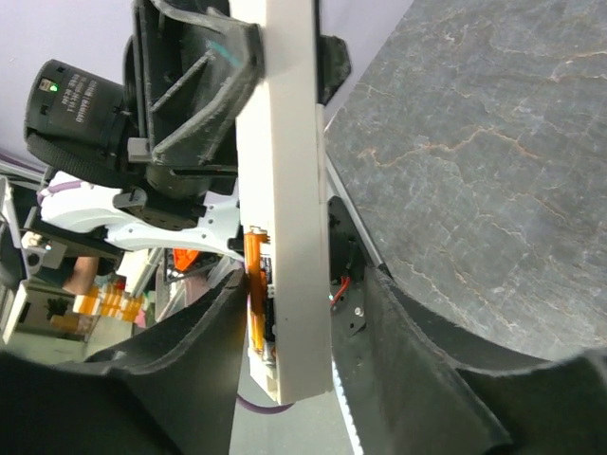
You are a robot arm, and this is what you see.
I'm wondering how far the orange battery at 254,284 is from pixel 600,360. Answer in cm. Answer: Measured in 3D, the distance from pixel 600,360 to the orange battery at 254,284 is 12.1 cm.
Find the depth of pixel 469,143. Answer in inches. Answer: The range from the camera to pixel 469,143 is 16.4 in.
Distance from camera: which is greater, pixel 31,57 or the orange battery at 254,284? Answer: Between pixel 31,57 and the orange battery at 254,284, the one lying at greater depth is pixel 31,57.
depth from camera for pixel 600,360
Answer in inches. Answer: Pixel 600,360 is at a depth of 1.3 in.
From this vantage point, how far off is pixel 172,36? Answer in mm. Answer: In camera coordinates, pixel 172,36 has a depth of 190 mm.
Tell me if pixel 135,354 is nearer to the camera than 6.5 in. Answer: yes
